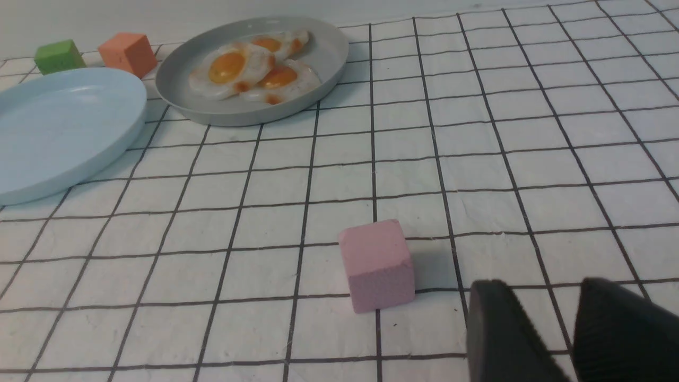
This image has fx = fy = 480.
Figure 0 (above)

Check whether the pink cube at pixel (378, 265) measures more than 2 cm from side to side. yes
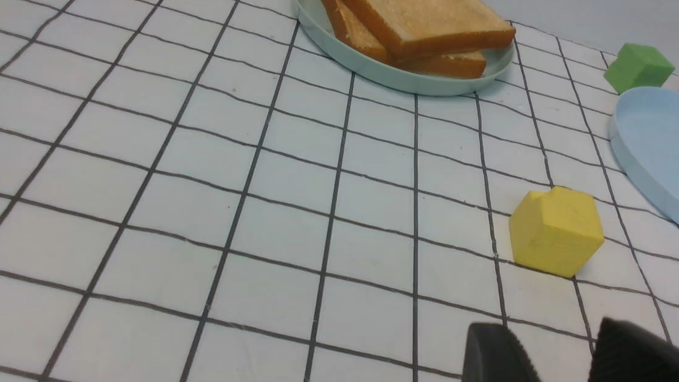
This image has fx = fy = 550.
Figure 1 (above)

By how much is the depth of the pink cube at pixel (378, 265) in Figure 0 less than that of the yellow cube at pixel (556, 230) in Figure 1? 5 cm
